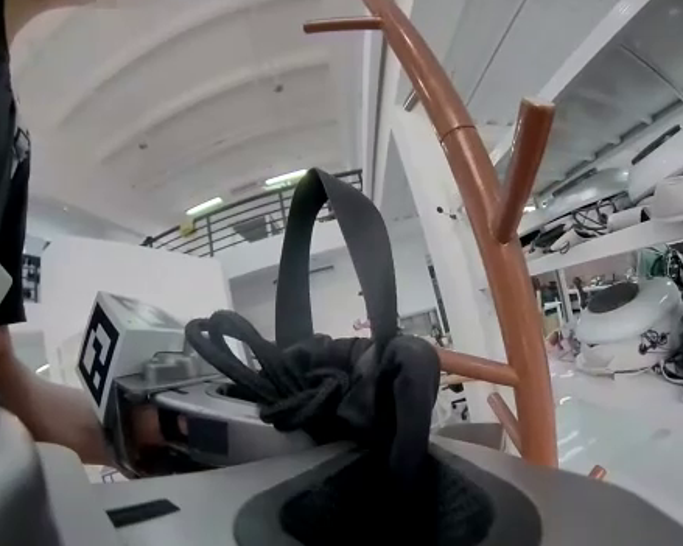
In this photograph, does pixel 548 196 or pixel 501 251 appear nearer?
pixel 501 251

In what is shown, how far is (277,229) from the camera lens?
4.38 meters

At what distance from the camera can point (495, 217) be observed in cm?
14.7

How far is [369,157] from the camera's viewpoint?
96.42 inches

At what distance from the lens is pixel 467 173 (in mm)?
172

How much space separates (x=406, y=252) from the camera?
445.2cm

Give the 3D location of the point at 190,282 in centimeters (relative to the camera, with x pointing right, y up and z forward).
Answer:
(-148.0, -4.4, 223.4)

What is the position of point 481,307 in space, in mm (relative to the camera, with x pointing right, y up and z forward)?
(734, -162, 1100)

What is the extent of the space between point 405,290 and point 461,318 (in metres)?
3.23

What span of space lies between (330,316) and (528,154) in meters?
4.31

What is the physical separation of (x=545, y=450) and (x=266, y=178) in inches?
299.10

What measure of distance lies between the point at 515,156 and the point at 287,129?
6.30 meters

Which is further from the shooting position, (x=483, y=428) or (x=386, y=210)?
(x=386, y=210)

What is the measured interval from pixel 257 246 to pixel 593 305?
13.858 feet

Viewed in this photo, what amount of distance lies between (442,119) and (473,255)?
3.845 feet

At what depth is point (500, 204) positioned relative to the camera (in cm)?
13.5

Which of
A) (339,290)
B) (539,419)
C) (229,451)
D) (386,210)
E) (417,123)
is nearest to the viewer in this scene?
(229,451)

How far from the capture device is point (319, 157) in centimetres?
636.9

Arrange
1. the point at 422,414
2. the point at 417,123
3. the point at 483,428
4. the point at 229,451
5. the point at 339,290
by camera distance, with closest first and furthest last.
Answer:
the point at 422,414
the point at 229,451
the point at 483,428
the point at 417,123
the point at 339,290

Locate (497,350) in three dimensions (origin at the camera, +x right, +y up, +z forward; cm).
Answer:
(83.1, -39.9, 104.7)

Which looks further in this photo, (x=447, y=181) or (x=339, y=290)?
(x=339, y=290)

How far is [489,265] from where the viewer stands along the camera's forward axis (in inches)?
6.43

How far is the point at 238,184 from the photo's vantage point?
264.01 inches
